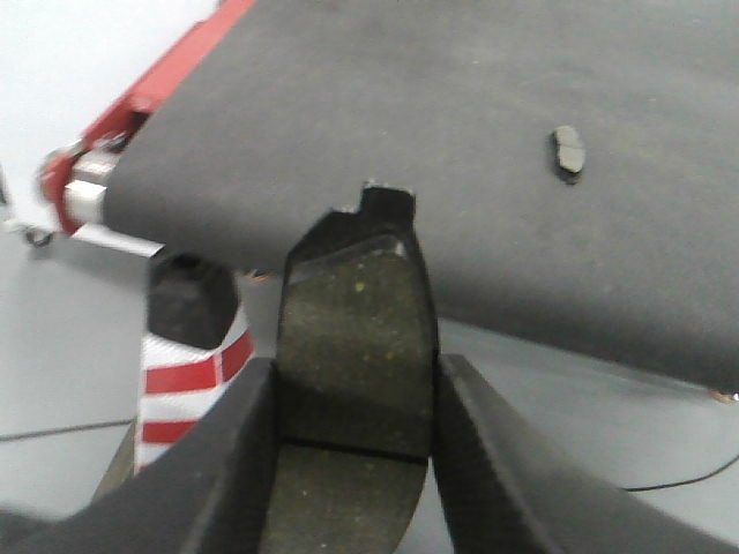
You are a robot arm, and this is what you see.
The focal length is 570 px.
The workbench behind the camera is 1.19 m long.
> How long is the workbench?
The workbench is 1.19 m long.
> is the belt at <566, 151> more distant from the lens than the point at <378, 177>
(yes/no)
yes
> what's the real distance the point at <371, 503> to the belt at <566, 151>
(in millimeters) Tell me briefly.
Approximately 679 mm.
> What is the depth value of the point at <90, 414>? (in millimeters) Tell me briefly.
That's 1227 mm.
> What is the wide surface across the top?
It is a dark grey conveyor belt.
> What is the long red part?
Part of the conveyor's frame
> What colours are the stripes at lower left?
Red and white
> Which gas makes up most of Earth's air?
Nitrogen
